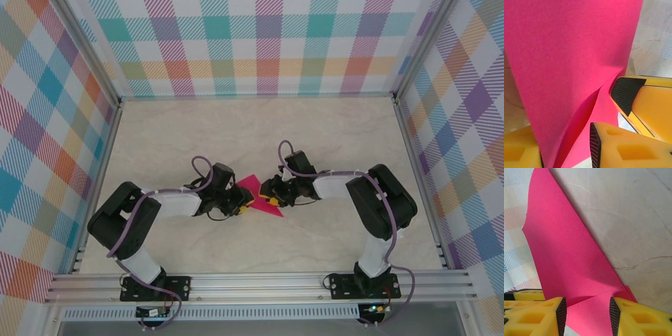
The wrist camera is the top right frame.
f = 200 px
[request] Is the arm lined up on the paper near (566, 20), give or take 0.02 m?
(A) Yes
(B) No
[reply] B
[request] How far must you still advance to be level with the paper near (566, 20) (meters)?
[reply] 0.009 m
